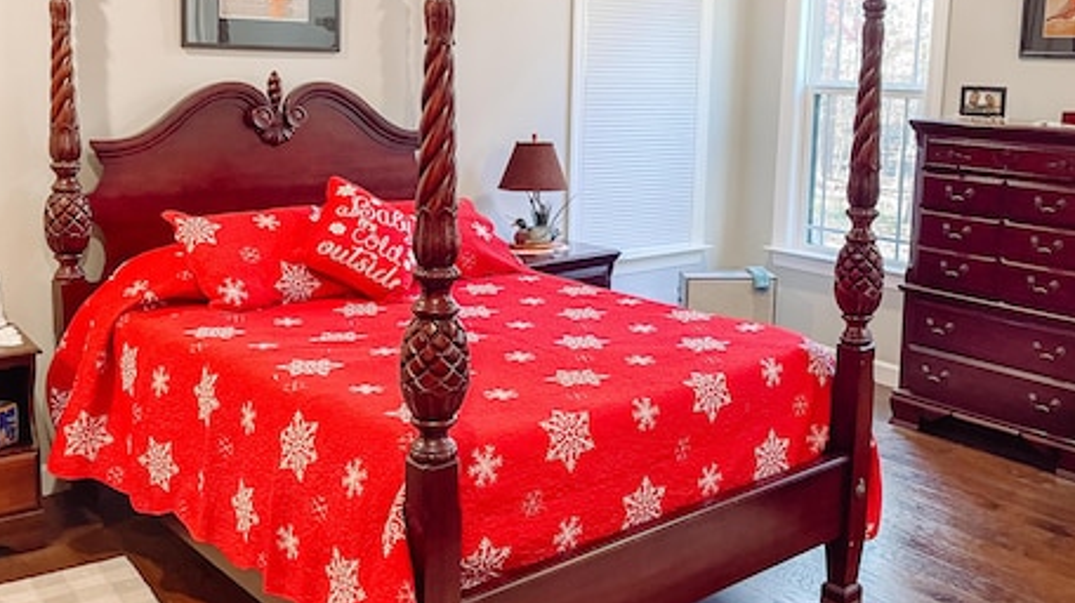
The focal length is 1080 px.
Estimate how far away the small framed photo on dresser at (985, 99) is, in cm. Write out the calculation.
Edges: (959, 101), (1006, 101)
Physical size ≈ 21.0 cm
Size in pixels = 1006 - 959 = 47 px
Distance from the camera = focal length · physical size / size in pixels = 1080 · 21.0 / 47 = 482.6 cm
